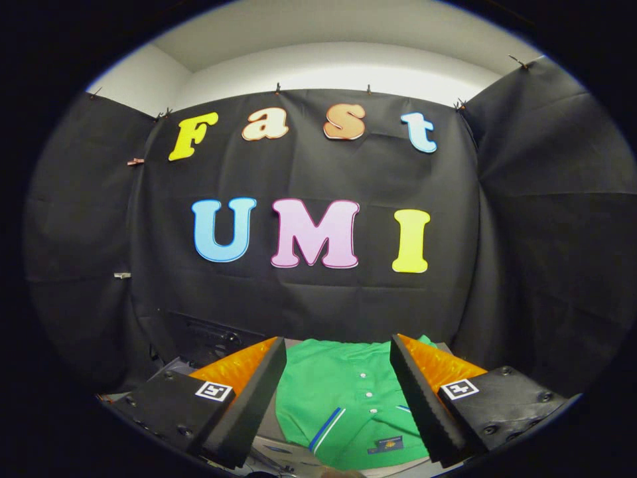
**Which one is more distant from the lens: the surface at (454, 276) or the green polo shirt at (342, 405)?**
the surface at (454, 276)

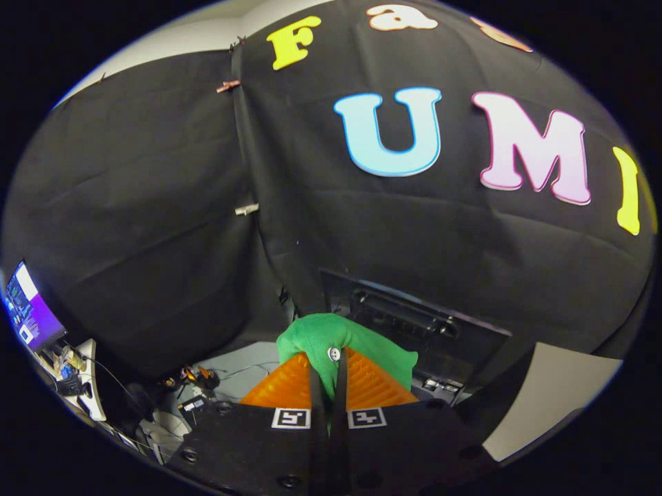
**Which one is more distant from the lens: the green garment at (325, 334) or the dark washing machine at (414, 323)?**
the dark washing machine

